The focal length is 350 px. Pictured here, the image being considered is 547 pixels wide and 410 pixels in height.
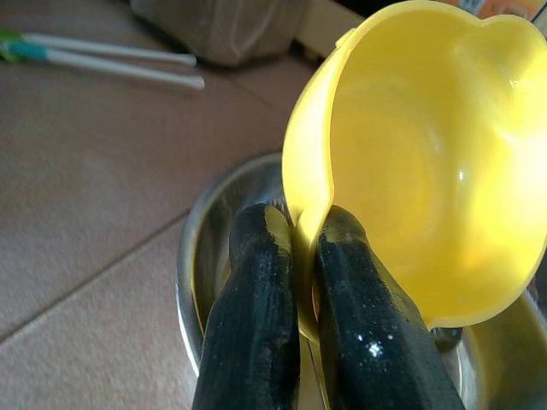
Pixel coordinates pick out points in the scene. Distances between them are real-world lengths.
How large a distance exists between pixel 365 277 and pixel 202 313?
0.283 ft

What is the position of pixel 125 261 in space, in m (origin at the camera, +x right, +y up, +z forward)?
(-0.064, -0.024, 0.146)

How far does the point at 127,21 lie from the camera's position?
28.4cm

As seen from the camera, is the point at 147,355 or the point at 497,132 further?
the point at 497,132

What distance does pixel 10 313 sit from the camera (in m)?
0.120

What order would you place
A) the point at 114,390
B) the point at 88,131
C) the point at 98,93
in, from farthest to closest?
1. the point at 98,93
2. the point at 88,131
3. the point at 114,390

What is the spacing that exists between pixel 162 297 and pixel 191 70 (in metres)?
0.190

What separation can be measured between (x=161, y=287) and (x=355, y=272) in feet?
0.336

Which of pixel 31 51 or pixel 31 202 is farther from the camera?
pixel 31 51

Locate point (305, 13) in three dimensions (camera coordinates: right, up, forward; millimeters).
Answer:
(27, 175, 311)

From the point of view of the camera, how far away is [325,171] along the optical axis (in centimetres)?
7.9

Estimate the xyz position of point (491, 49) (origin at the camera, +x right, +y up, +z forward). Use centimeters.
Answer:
(9.2, 6.7, 14.6)

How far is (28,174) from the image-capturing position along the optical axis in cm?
15.9

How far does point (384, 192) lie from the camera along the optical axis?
16.0cm

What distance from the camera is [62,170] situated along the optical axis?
0.167 metres

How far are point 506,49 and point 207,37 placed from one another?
20.4 centimetres

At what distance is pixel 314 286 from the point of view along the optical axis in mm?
76

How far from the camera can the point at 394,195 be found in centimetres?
16.2

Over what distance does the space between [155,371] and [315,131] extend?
101 millimetres

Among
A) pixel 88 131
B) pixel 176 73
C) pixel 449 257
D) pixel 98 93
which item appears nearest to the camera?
pixel 449 257

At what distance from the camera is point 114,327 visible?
127 millimetres

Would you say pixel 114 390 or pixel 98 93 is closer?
pixel 114 390

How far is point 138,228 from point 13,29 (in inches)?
6.99
